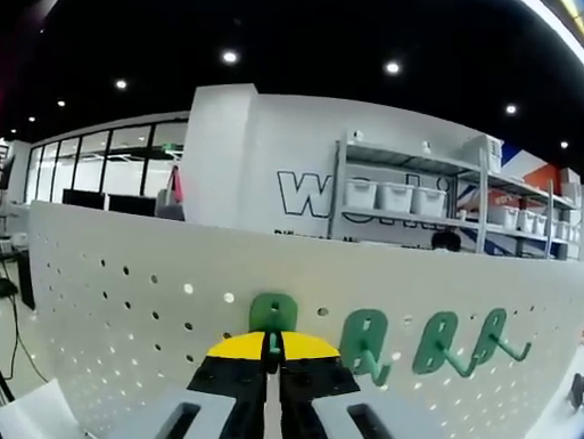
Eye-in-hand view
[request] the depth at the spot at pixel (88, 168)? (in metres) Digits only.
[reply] 3.249
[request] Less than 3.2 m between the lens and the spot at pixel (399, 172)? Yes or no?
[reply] yes
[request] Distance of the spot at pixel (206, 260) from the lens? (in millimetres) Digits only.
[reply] 125
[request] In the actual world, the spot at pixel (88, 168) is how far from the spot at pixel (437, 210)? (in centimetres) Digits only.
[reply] 537.6
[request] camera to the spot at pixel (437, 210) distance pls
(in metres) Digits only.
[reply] 1.887
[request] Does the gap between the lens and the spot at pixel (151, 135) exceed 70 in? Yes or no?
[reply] yes
